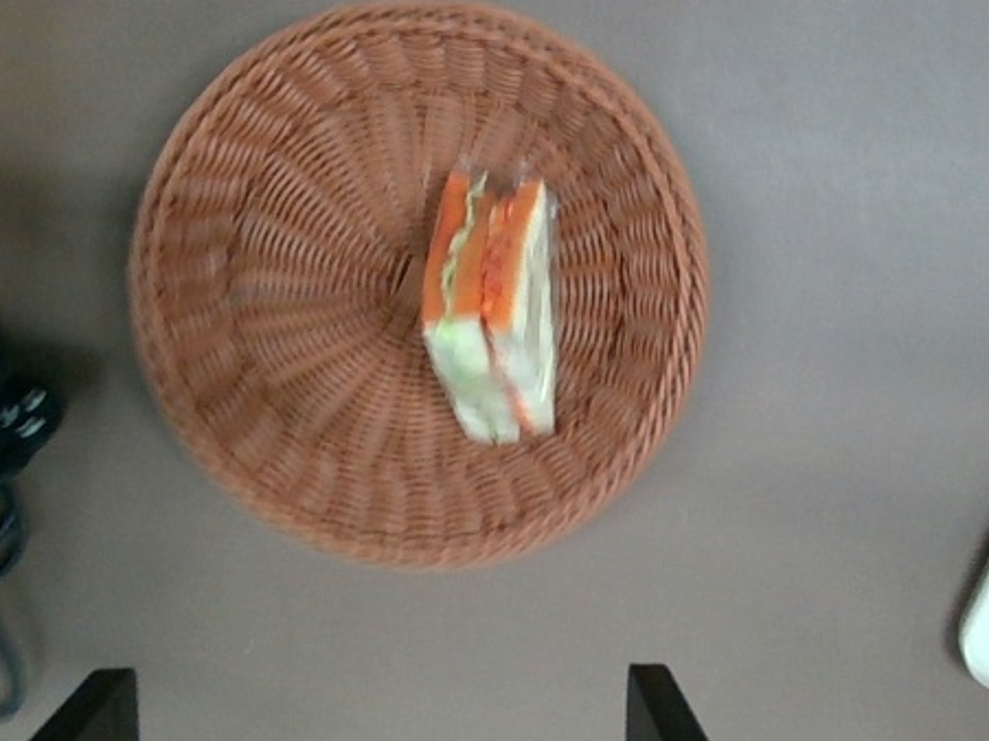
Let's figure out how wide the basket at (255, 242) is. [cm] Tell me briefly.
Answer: For the basket at (255, 242), the width is 28.9 cm.
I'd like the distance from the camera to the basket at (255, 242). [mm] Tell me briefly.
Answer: Measured from the camera, the basket at (255, 242) is 467 mm away.
